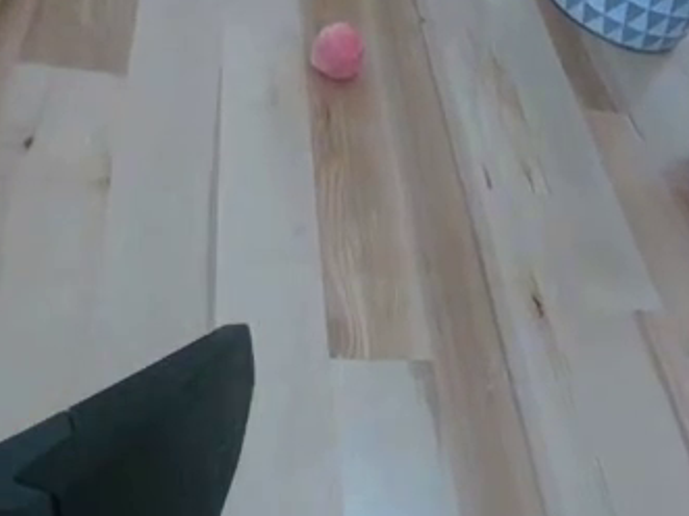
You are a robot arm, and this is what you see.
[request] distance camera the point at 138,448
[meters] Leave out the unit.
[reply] 0.075
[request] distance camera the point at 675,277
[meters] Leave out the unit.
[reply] 0.346
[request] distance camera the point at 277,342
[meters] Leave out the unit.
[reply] 0.268
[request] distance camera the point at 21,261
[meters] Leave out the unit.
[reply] 0.261
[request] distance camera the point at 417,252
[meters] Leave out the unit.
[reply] 0.311
